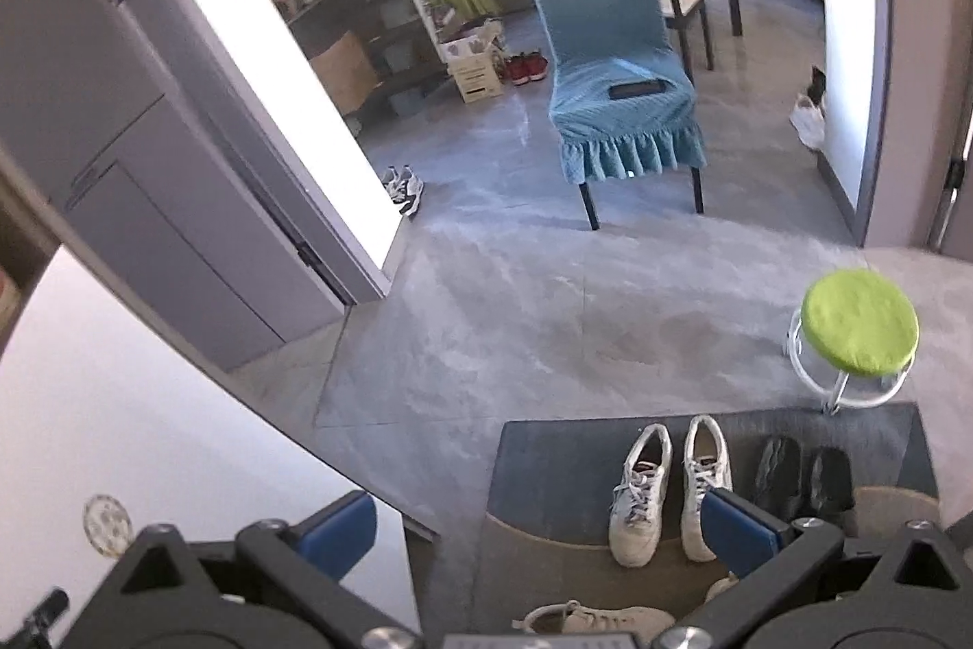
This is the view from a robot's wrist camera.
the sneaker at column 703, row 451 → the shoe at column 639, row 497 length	17 cm.
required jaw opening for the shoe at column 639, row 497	10 cm.
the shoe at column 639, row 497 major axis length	28 cm.
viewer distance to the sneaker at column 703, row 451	98 cm.
